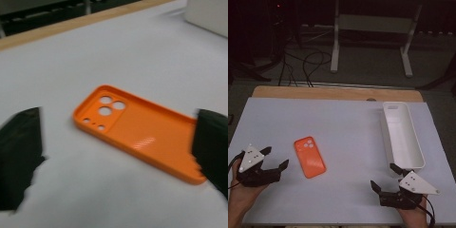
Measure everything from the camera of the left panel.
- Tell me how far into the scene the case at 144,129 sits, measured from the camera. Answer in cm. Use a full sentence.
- Along the camera's viewing axis, the case at 144,129 is 23.6 centimeters out.
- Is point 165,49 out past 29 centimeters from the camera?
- yes
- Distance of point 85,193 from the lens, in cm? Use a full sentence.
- In this image, the depth of point 85,193 is roughly 18.4 centimeters.
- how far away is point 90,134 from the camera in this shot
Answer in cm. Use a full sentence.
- Point 90,134 sits 23.1 centimeters from the camera.
